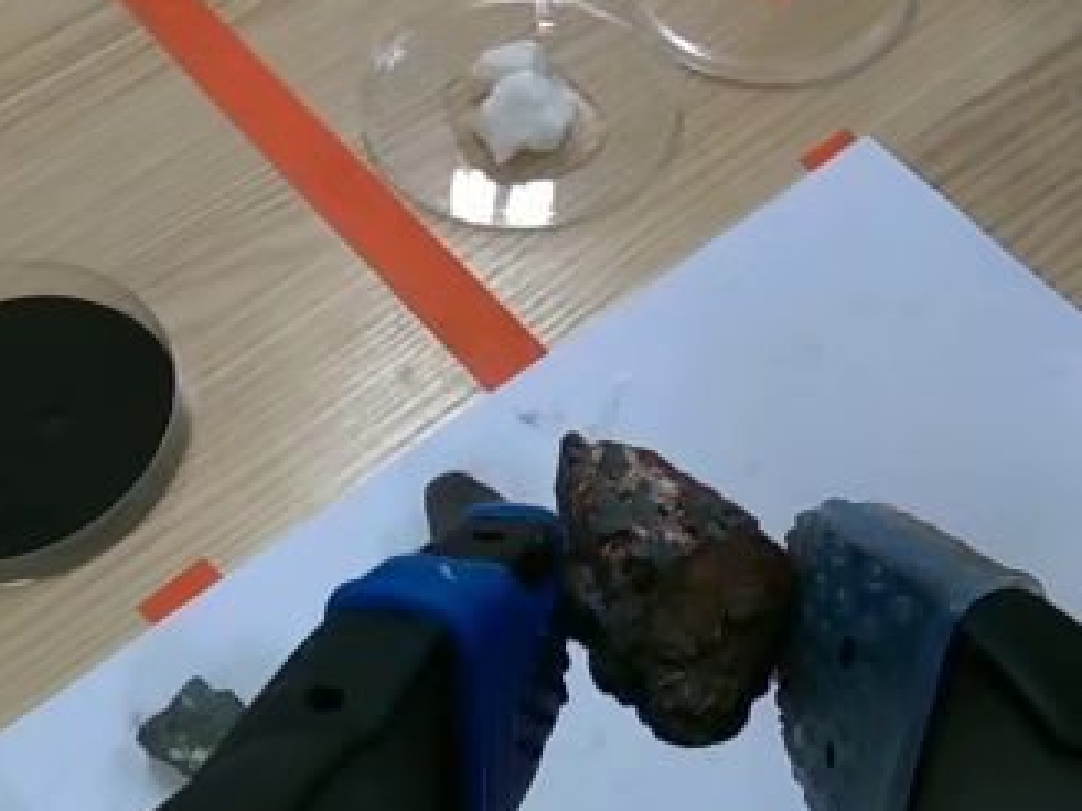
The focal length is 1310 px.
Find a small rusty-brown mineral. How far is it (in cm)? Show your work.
Pixel: (673, 587)
Edge pixels: (564, 537), (772, 667)
Size in pixels = sqrt((772 - 564)^2 + (667 - 537)^2) = 245 px
Actual size: about 2.7 cm
Depth = focal length * actual size / size in pixels = 1310 * 2.7 / 245 = 14.4 cm
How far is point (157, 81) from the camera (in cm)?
38.4
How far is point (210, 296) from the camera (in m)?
0.349
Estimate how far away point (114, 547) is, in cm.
31.6
